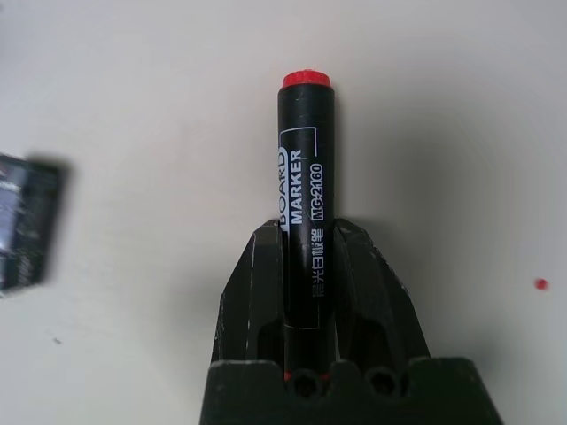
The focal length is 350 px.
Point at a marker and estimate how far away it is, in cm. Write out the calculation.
Location: (306, 96)
Endpoints: (280, 224), (332, 224)
Size in the image = 332 − 280 = 52 px
Physical size ≈ 1.7 cm
Distance = focal length × physical size ÷ size in the image = 350 × 1.7 ÷ 52 = 11.4 cm
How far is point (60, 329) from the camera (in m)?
0.124
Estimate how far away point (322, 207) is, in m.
0.113
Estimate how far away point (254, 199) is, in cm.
12.8
